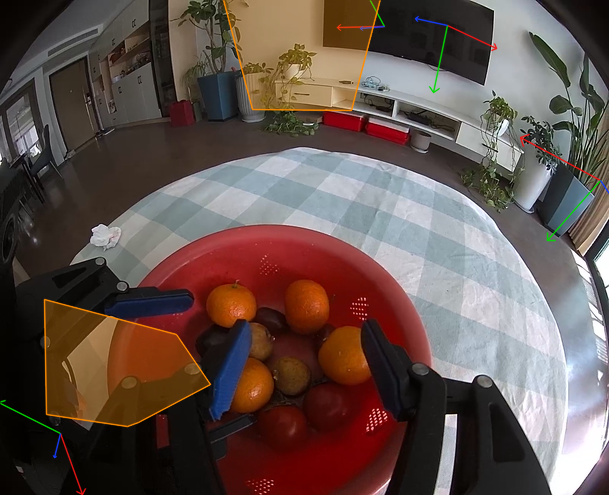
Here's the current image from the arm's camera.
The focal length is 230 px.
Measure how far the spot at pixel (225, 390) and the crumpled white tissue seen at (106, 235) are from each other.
0.29 m
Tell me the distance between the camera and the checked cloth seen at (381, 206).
0.29 m
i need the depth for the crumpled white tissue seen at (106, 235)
0.22 m
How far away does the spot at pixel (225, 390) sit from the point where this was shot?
0.07 m
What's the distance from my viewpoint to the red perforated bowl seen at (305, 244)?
0.17 m
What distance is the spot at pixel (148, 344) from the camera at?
0.13 m
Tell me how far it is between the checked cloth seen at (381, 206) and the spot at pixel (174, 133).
2.58 m
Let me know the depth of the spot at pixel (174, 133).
1.92 m
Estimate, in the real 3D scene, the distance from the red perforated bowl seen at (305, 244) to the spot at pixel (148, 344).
0.13 m
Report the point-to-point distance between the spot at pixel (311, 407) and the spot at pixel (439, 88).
2.16 m
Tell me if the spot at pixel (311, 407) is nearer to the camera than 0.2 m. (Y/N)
Y
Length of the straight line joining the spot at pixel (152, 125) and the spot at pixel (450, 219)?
3.74 m
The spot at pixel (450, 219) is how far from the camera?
0.28 m
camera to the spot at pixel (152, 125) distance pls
2.37 m
